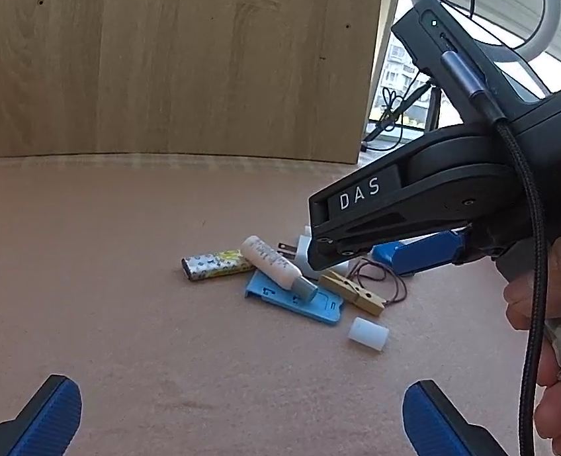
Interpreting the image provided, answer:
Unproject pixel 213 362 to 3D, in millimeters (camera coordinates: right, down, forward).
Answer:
(-44, 89, 258)

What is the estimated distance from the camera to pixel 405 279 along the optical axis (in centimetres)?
38.6

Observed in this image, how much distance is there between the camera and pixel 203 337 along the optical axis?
0.275m

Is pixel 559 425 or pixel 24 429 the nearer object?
pixel 24 429

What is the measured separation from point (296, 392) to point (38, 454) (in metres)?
0.200

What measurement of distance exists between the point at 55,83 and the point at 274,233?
0.338 metres

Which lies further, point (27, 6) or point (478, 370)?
point (27, 6)

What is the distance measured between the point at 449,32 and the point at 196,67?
0.416 meters

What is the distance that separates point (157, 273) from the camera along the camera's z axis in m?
0.322

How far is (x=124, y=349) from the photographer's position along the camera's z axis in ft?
0.821

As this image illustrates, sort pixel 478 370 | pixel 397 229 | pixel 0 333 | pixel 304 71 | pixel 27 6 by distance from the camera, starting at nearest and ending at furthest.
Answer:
pixel 397 229, pixel 0 333, pixel 478 370, pixel 27 6, pixel 304 71

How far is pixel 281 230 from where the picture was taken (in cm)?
41.6

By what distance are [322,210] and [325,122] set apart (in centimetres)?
43.9

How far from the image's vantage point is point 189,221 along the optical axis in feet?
1.296

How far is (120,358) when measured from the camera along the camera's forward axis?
0.797ft

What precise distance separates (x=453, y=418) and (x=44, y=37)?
54.9 cm

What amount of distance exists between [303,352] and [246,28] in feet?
1.363

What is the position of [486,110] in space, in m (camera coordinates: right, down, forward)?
(0.065, -0.038, 0.113)

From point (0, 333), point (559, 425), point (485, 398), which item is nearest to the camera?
point (559, 425)

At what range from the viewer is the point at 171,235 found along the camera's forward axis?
1.212 feet

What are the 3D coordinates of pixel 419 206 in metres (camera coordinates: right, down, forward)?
(0.049, -0.008, 0.137)

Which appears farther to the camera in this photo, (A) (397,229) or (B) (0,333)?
(B) (0,333)

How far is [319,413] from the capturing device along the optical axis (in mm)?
241
